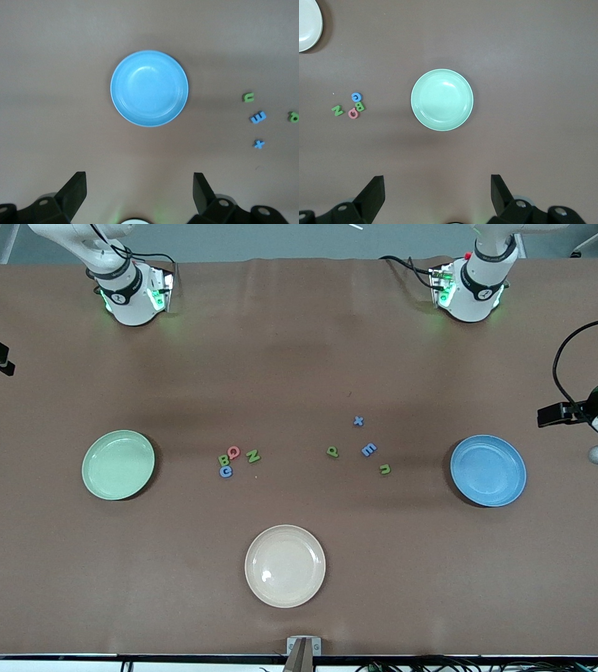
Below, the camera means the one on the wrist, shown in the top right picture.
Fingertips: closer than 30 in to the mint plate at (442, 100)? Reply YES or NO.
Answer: YES.
